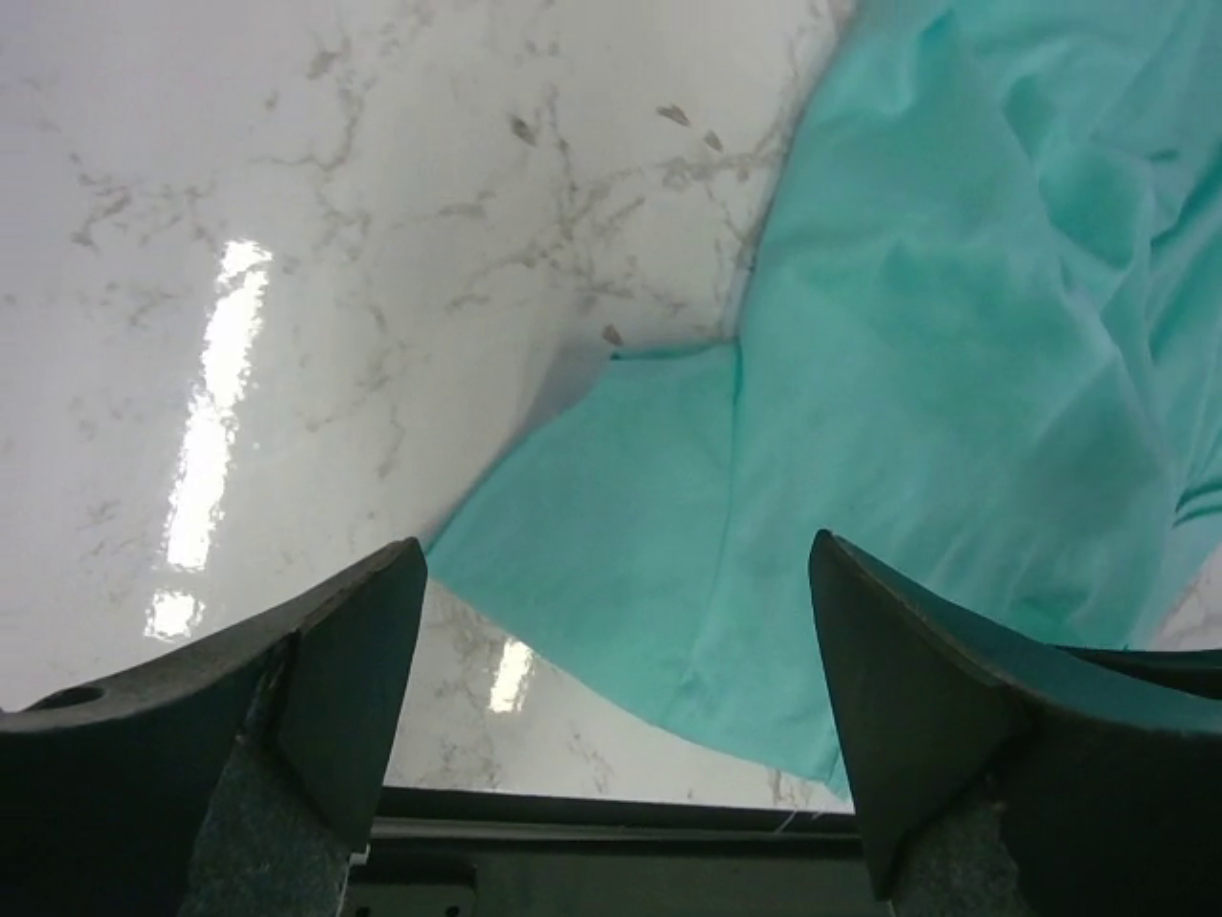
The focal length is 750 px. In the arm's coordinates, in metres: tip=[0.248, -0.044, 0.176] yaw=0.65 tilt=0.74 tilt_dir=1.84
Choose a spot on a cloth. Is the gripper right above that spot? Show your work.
Cloth: at (969, 377)
Spot straight below the gripper: (484, 429)
Gap right in the image ~ 0.244 m
Gap up in the image ~ 0.014 m
Image right, in the arm's axes = (cos(yaw), sin(yaw)) = (cos(0.65), sin(0.65)) = (0.796, 0.605)
Image up, in the arm's axes = (-sin(yaw), cos(yaw)) = (-0.605, 0.796)
Move = gap right * image right + gap up * image up = 0.244 * (0.796, 0.605) + 0.014 * (-0.605, 0.796) = (0.186, 0.159) m
Target = tip + move = (0.248, -0.044) + (0.186, 0.159) = (0.434, 0.115) m
Distance to move = sqrt(0.186**2 + 0.159**2) = 0.245 m
Lined up (within 0.02 m)? 0.245 >= 0.02, so no
